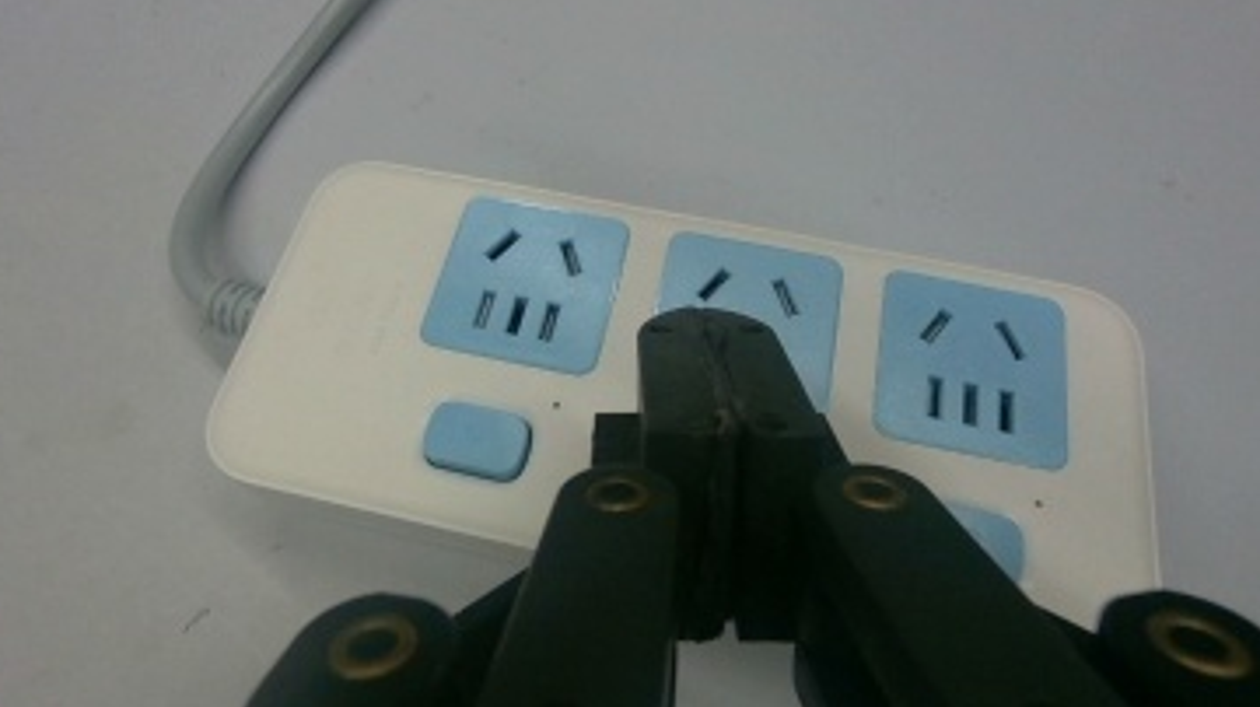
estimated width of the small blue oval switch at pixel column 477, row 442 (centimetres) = 1.2
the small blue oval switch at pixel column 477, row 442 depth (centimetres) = 13.2
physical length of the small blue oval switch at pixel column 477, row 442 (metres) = 0.017
